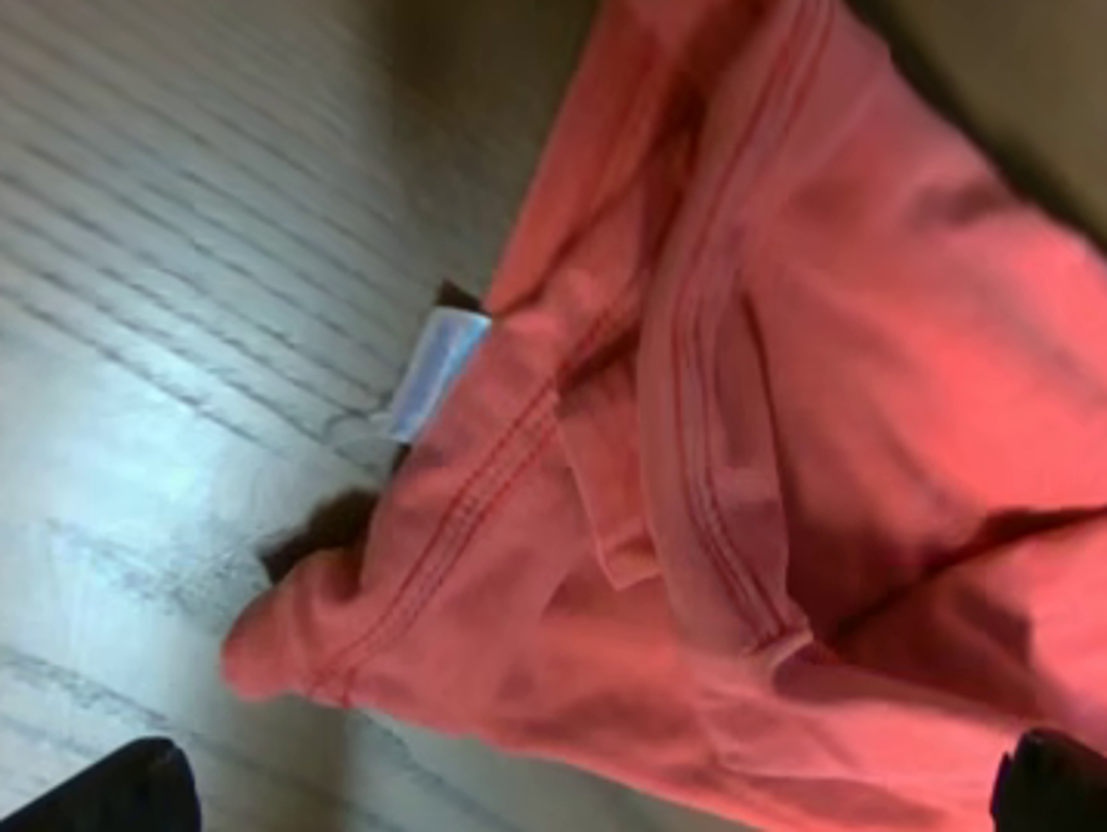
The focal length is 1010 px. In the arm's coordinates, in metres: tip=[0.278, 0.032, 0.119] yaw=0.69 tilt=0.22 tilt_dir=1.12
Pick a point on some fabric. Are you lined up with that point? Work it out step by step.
Fabric: pixel (848, 505)
Spot straight below the gripper: (472, 384)
Error right in the picture ≈ 0.088 m
Error up in the picture ≈ -0.035 m
Picture right, in the arm's axes = (cos(yaw), sin(yaw)) = (cos(0.69), sin(0.69)) = (0.771, 0.637)
Picture up, in the arm's axes = (-sin(yaw), cos(yaw)) = (-0.637, 0.771)
Move = error right · picture right + error up · picture up = 0.088 · (0.771, 0.637) + (-0.035) · (-0.637, 0.771) = (0.090, 0.029) m
Target = tip + move = (0.278, 0.032) + (0.090, 0.029) = (0.368, 0.061) m
Length of the move = √(0.090² + 0.029²) = 0.095 m
Lined up (within 0.02 m)? 0.095 ≥ 0.02, so no
